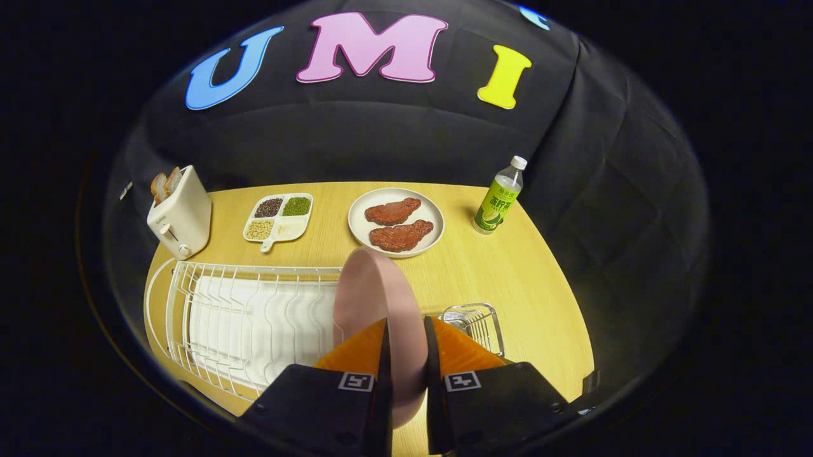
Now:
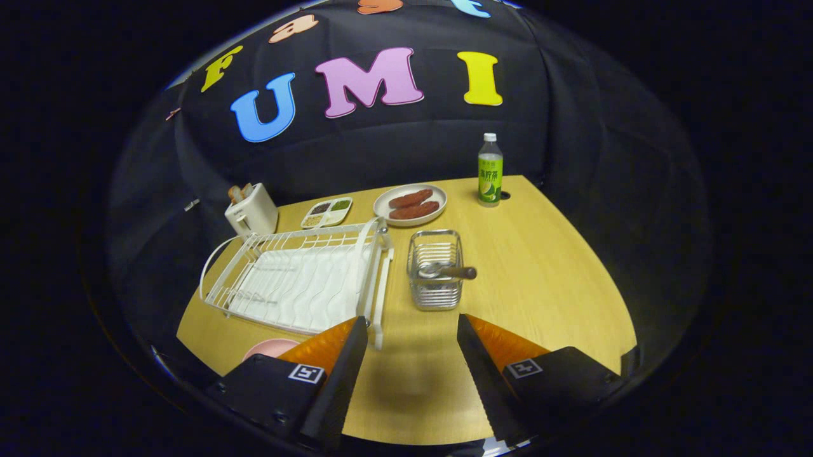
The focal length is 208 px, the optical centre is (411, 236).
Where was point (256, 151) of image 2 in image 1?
[195, 120]
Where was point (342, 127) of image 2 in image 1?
[314, 97]
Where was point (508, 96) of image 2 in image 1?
[522, 102]
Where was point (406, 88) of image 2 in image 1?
[417, 64]
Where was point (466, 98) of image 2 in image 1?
[479, 92]
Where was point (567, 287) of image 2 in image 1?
[554, 331]
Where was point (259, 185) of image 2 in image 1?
[189, 169]
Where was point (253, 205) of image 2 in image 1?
[180, 206]
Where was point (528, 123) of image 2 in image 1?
[527, 134]
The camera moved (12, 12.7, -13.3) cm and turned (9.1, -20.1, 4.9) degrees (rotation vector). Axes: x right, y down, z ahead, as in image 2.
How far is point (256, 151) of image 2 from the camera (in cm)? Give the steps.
In image 1: (195, 120)
Lens distortion: too large to triangulate
Depth by eye: about 60.7 cm
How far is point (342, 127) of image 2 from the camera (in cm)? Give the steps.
In image 1: (314, 97)
Lens distortion: too large to triangulate
Depth by eye: about 60.9 cm
